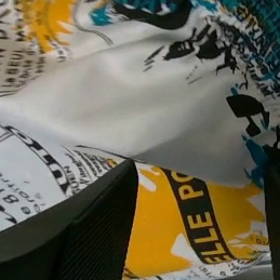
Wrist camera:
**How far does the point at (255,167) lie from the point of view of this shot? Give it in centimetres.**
14.7

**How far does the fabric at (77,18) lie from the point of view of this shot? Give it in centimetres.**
15.7

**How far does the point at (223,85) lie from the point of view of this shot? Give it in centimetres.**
13.6

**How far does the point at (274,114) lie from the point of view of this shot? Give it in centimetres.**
13.2

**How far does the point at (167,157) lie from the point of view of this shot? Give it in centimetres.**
14.9

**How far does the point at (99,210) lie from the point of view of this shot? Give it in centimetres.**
10.4

